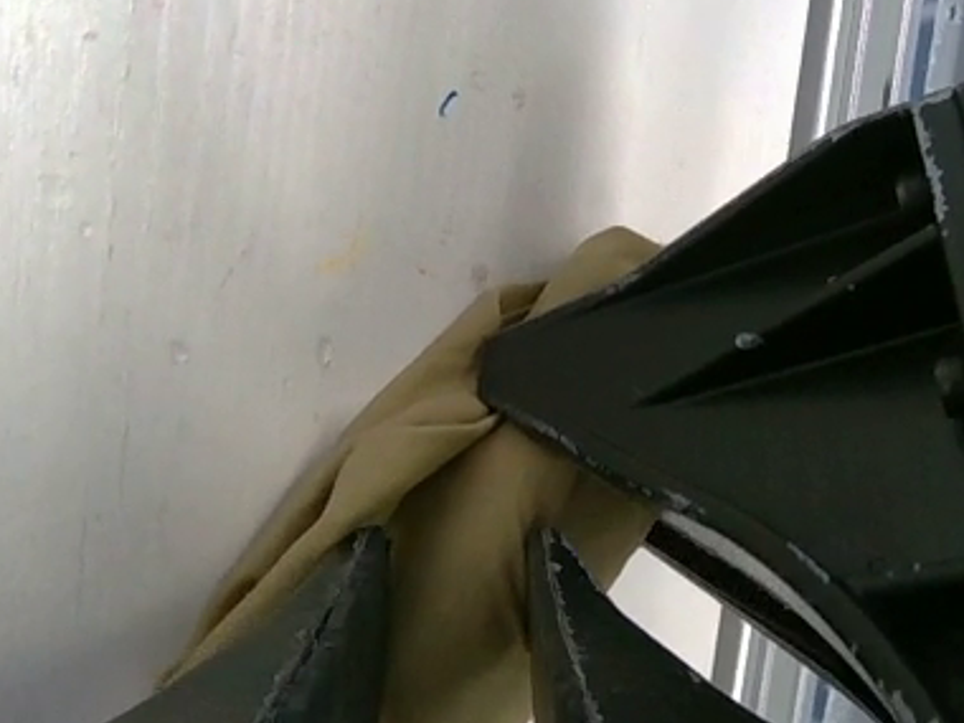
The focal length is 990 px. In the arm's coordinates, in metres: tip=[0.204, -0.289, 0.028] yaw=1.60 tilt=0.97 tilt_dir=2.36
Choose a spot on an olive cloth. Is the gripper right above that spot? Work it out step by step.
Olive cloth: at (427, 468)
Spot straight below the gripper: (459, 536)
Error right in the image ≈ 0.000 m
Error up in the image ≈ 0.009 m
Image right, in the arm's axes = (cos(yaw), sin(yaw)) = (cos(1.60), sin(1.60)) = (-0.029, 1.000)
Image up, in the arm's axes = (-sin(yaw), cos(yaw)) = (-1.000, -0.029)
Move = error right · image right + error up · image up = 0.000 · (-0.029, 1.000) + 0.009 · (-1.000, -0.029) = (-0.009, 0.000) m
Goal = tip + move = (0.204, -0.289) + (-0.009, 0.000) = (0.195, -0.289) m
Distance to move = √((-0.009)² + 0.000²) = 0.009 m
Lined up (within 0.02 m)? 0.009 < 0.02, so yes
